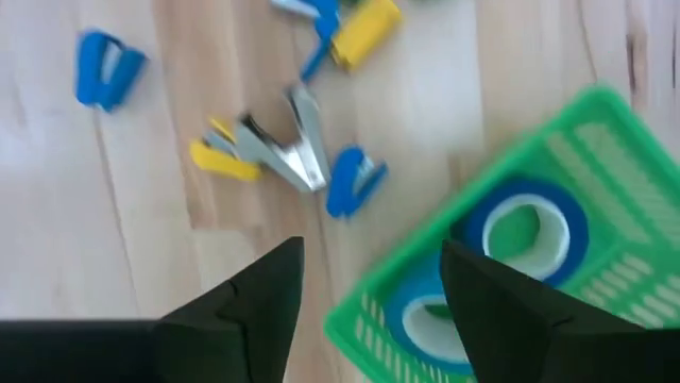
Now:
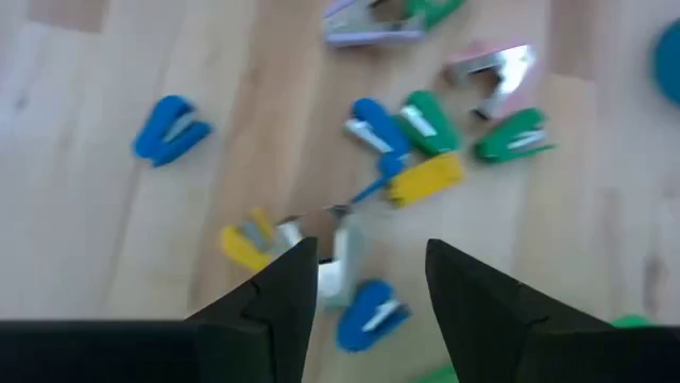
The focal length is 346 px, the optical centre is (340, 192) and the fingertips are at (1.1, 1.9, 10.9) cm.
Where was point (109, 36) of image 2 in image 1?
out of view
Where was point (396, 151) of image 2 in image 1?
[327, 11]
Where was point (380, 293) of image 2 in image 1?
[354, 156]
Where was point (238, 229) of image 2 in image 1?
[206, 142]
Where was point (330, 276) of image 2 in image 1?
[304, 158]
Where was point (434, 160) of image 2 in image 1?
[369, 4]
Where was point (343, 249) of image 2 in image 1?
[305, 127]
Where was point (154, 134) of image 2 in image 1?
[90, 76]
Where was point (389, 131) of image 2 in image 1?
out of view
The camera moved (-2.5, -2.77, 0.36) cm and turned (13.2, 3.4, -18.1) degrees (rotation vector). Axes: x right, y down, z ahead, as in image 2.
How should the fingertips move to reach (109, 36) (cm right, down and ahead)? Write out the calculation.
Same point in image 1: out of view, so can't triangulate
Estimated depth ≈ 20.5 cm
Right of the camera ≈ -13.8 cm
Down from the camera ≈ -9.4 cm
Offset = (right, down, depth) − fingertips = (-13.8, -9.4, 20.5) − (1.1, 1.9, 10.9) = (-14.9, -11.3, 9.6) cm
Would the fingertips close on that exact spot? no
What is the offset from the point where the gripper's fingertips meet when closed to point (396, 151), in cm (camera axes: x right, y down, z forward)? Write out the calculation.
Same point in image 1: (327, 11)
Lens distortion: small
With the camera's turn undone = (327, 11) rotated by (-13.2, -3.4, 18.1) degrees = (349, 103)
Disparity in y = 103 − 151 = -48 px
Pixels from centre = 103 − 192 = -89 px
Depth = (focal length × move down − pixels from centre × move ahead) ÷ disparity = (346 × (-2.77) − (-89) × 0.36) ÷ (-48) = (-958.42 − (-32.04)) ÷ (-48) = -926.38 ÷ (-48) = 19.3 cm
Right of the camera = (x − centre x) × depth ÷ focal length = (396 − 340) × 19.3 ÷ 346 = 3.1 cm
Down from the camera = (y − centre y) × depth ÷ focal length = (151 − 192) × 19.3 ÷ 346 = -2.3 cm
Offset = (right, down, depth) − fingertips = (3.1, -2.3, 19.3) − (1.1, 1.9, 10.9) = (2.0, -4.2, 8.4) cm
Would the fingertips close on that exact spot? no
